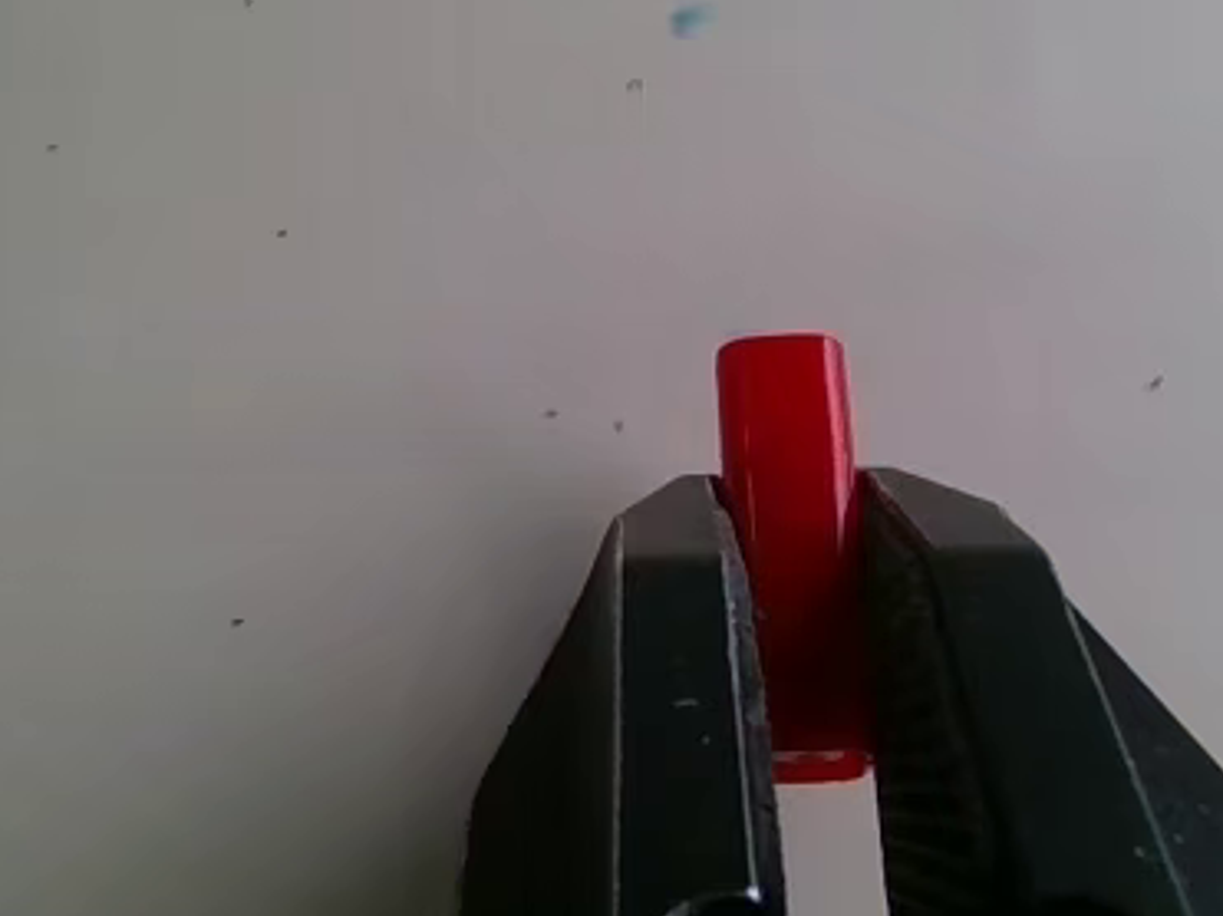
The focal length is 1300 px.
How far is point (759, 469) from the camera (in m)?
0.092
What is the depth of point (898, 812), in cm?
7.8
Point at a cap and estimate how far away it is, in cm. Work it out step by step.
Position in the image: (789, 466)
Edges: (777, 334), (816, 780)
Apparent span = √((816 − 777)² + (780 − 334)²) = 448 px
Actual span ≈ 3.2 cm
Depth = focal length × actual span / apparent span = 1300 × 3.2 / 448 = 9.3 cm
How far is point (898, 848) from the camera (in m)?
0.077
